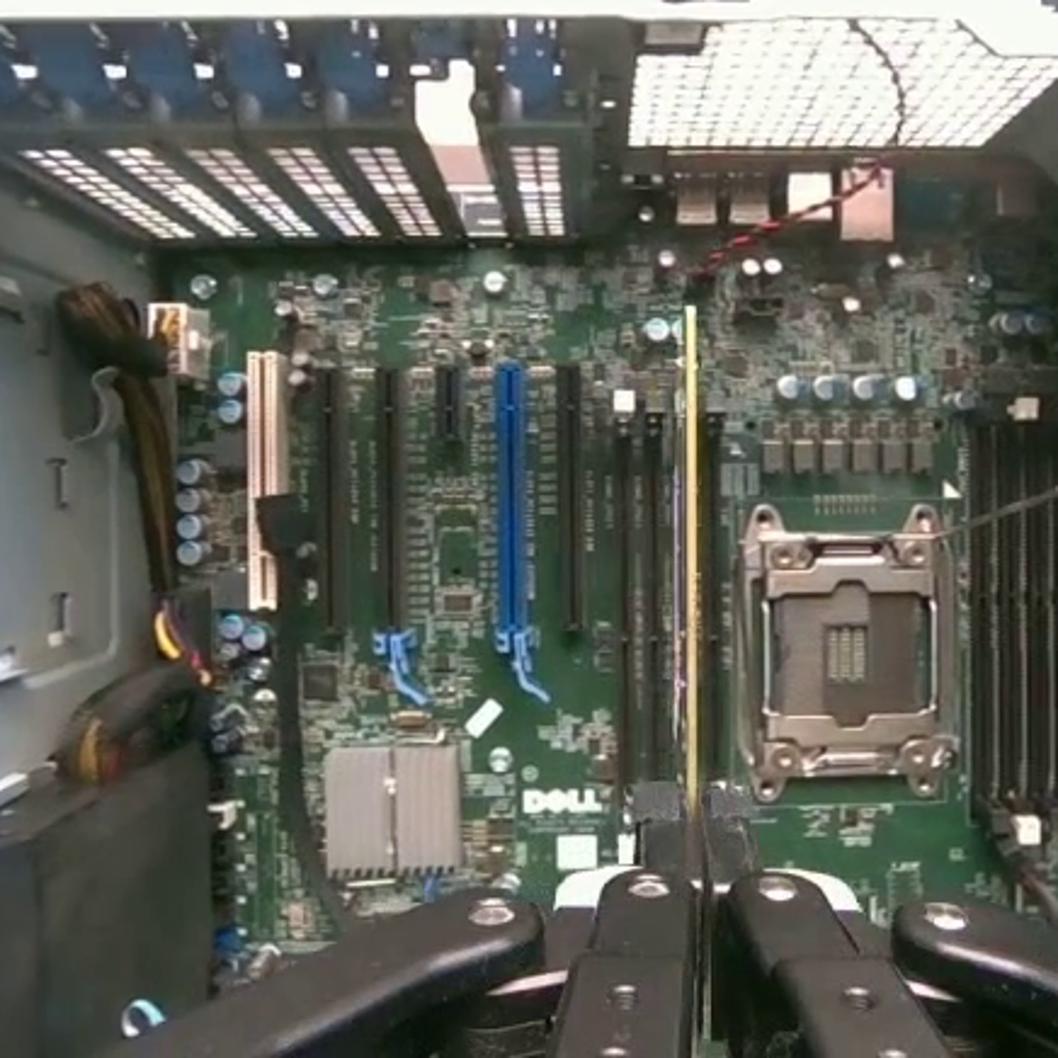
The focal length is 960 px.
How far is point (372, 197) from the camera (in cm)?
27.9
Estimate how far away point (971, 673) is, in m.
0.338
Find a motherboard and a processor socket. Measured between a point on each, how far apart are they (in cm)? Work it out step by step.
Motherboard: pixel (481, 428), depth ≈ 33.4 cm
Processor socket: pixel (848, 639), depth ≈ 33.5 cm
Gap in the image plane ≈ 14.8 cm
Depth gap = 33.5 - 33.4 = 0.1 cm
Total distance = √(gap in the image plane² + depth gap²) = √(14.8² + 0.1²) = 14.8 cm
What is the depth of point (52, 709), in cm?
26.5
